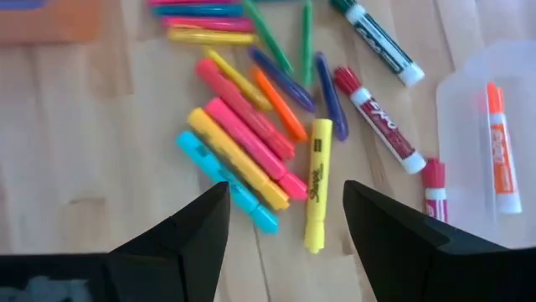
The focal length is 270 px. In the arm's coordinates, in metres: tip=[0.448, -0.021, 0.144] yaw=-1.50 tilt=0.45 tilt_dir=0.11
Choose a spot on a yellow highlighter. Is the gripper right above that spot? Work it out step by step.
Yellow highlighter: pixel (249, 91)
Spot straight below the gripper: (280, 183)
Error right in the picture: about -0.029 m
Error up in the picture: about 0.086 m
Picture right, in the arm's axes = (cos(yaw), sin(yaw)) = (cos(-1.50), sin(-1.50)) = (0.071, -0.997)
Picture up, in the arm's axes = (-sin(yaw), cos(yaw)) = (0.997, 0.071)
Move = error right * picture right + error up * picture up = -0.029 * (0.071, -0.997) + 0.086 * (0.997, 0.071) = (0.084, 0.035) m
Goal = tip + move = (0.448, -0.021) + (0.084, 0.035) = (0.532, 0.014) m
Length of the move = sqrt(0.084^2 + 0.035^2) = 0.091 m
Lined up (within 0.02 m)? 0.091 >= 0.02, so no
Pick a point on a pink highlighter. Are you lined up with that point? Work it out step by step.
Pink highlighter: pixel (216, 108)
Spot straight below the gripper: (280, 183)
Error right in the picture: about -0.057 m
Error up in the picture: about 0.067 m
Picture right, in the arm's axes = (cos(yaw), sin(yaw)) = (cos(-1.50), sin(-1.50)) = (0.071, -0.997)
Picture up, in the arm's axes = (-sin(yaw), cos(yaw)) = (0.997, 0.071)
Move = error right * picture right + error up * picture up = -0.057 * (0.071, -0.997) + 0.067 * (0.997, 0.071) = (0.063, 0.062) m
Goal = tip + move = (0.448, -0.021) + (0.063, 0.062) = (0.511, 0.041) m
Length of the move = sqrt(0.063^2 + 0.062^2) = 0.088 m
Lined up (within 0.02 m)? 0.088 >= 0.02, so no
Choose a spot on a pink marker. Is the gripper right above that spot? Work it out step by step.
Pink marker: pixel (226, 24)
Spot straight below the gripper: (280, 183)
Error right in the picture: about -0.051 m
Error up in the picture: about 0.151 m
Picture right, in the arm's axes = (cos(yaw), sin(yaw)) = (cos(-1.50), sin(-1.50)) = (0.071, -0.997)
Picture up, in the arm's axes = (-sin(yaw), cos(yaw)) = (0.997, 0.071)
Move = error right * picture right + error up * picture up = -0.051 * (0.071, -0.997) + 0.151 * (0.997, 0.071) = (0.147, 0.062) m
Goal = tip + move = (0.448, -0.021) + (0.147, 0.062) = (0.595, 0.041) m
Length of the move = sqrt(0.147^2 + 0.062^2) = 0.160 m
Lined up (within 0.02 m)? 0.160 >= 0.02, so no
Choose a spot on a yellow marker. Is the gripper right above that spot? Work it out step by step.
Yellow marker: pixel (202, 122)
Spot straight below the gripper: (280, 183)
Error right in the picture: about -0.070 m
Error up in the picture: about 0.054 m
Picture right, in the arm's axes = (cos(yaw), sin(yaw)) = (cos(-1.50), sin(-1.50)) = (0.071, -0.997)
Picture up, in the arm's axes = (-sin(yaw), cos(yaw)) = (0.997, 0.071)
Move = error right * picture right + error up * picture up = -0.070 * (0.071, -0.997) + 0.054 * (0.997, 0.071) = (0.049, 0.074) m
Goal = tip + move = (0.448, -0.021) + (0.049, 0.074) = (0.497, 0.053) m
Length of the move = sqrt(0.049^2 + 0.074^2) = 0.089 m
Lined up (within 0.02 m)? 0.089 >= 0.02, so no
